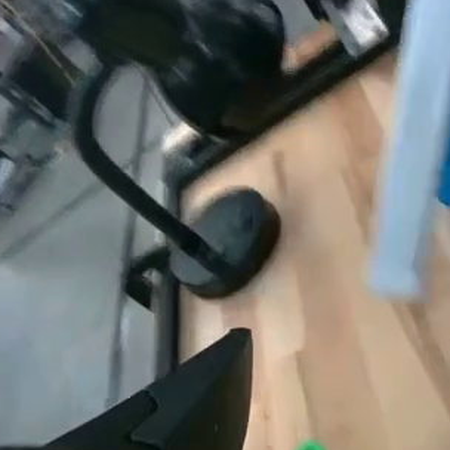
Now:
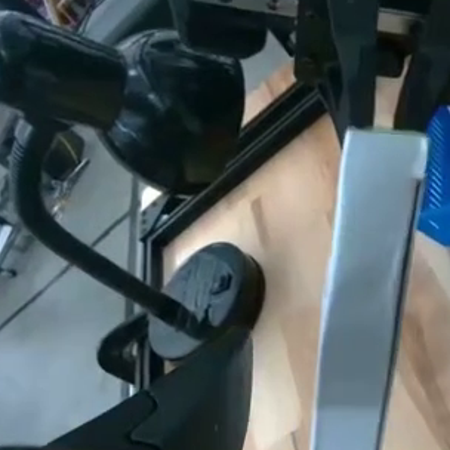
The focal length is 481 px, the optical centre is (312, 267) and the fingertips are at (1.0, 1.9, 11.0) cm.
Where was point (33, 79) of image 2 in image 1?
[109, 20]
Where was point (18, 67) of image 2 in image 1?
[98, 8]
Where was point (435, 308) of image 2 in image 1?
[432, 258]
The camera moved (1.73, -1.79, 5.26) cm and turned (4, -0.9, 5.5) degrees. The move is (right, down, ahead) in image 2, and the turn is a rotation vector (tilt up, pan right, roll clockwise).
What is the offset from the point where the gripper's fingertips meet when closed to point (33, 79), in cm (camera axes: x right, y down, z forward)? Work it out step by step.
Match in image 1: (109, 20)
Lens distortion: small
Without the rotation = (109, 20) rotated by (-4, 0.9, -5.5) degrees = (104, 82)
Shift in x = 104 − 33 = 71 px
Pixels from centre = 104 − 312 = -208 px
Depth = (focal length × move right − pixels from centre × move ahead) ÷ shift = (481 × 1.73 − (-208) × 5.26) ÷ 71 = (832.13 − (-1094.08)) ÷ 71 = 1926.21 ÷ 71 = 27.1 cm
Right of the camera ≈ -15.9 cm
Down from the camera ≈ -10.7 cm
Offset = (right, down, depth) − fingertips = (-15.9, -10.7, 27.1) − (1.0, 1.9, 11.0) = (-16.9, -12.6, 16.1) cm
If I closed now, would that point be between the fingertips? no
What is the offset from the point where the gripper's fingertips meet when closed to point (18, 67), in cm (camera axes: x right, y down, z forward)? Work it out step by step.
Match in image 1: (98, 8)
Lens distortion: small
Without the rotation = (98, 8) rotated by (-4, 0.9, -5.5) degrees = (92, 72)
Shift in x = 92 − 18 = 74 px
Pixels from centre = 92 − 312 = -220 px
Depth = (focal length × move right − pixels from centre × move ahead) ÷ shift = (481 × 1.73 − (-220) × 5.26) ÷ 74 = (832.13 − (-1157.2)) ÷ 74 = 1989.33 ÷ 74 = 26.9 cm
Right of the camera ≈ -16.6 cm
Down from the camera ≈ -11.3 cm
Offset = (right, down, depth) − fingertips = (-16.6, -11.3, 26.9) − (1.0, 1.9, 11.0) = (-17.6, -13.2, 15.9) cm
If I closed now, would that point be between the fingertips? no
